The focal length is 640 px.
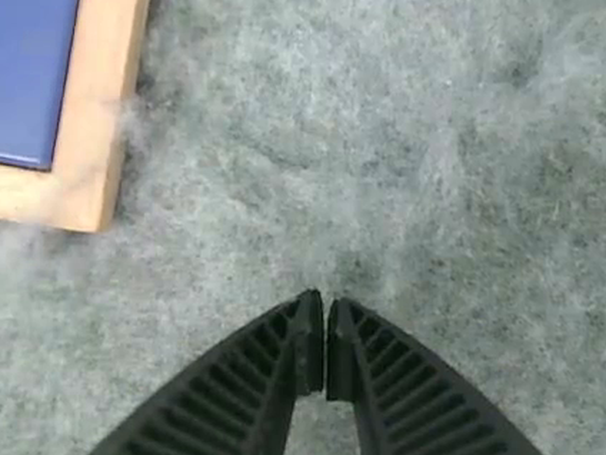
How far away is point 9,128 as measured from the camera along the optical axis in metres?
0.13

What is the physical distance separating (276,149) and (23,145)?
49mm

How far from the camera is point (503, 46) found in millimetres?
134

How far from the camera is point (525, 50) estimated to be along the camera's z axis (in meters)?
0.13

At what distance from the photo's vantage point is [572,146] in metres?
0.14

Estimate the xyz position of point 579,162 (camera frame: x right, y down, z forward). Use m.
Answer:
(0.061, -0.014, 0.136)

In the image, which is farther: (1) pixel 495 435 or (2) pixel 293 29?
(2) pixel 293 29

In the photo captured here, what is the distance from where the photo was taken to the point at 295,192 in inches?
5.34

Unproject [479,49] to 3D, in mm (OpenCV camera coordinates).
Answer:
(38, -38, 134)

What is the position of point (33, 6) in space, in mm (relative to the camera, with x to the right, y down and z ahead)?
(-52, -43, 132)

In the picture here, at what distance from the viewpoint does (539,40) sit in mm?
134

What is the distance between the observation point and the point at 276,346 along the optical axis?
115mm

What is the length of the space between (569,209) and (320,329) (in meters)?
0.06

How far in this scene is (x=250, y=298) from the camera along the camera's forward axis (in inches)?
5.38

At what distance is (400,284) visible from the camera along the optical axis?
137mm

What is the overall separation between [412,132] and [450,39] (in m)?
0.02

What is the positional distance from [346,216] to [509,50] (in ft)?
0.17

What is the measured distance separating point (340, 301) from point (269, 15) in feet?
0.20

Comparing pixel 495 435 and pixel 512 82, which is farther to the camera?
pixel 512 82

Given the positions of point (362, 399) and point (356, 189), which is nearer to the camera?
point (362, 399)
